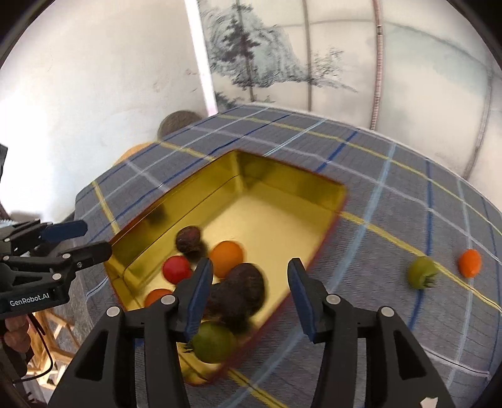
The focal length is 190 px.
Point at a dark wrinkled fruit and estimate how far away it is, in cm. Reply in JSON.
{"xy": [189, 235], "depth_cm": 19.7}
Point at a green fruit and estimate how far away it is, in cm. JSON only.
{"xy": [213, 345], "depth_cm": 11.5}
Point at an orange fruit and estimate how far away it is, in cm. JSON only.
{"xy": [227, 254], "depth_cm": 17.3}
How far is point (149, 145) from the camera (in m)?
0.480
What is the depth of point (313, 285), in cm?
8.5
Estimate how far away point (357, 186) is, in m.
0.266
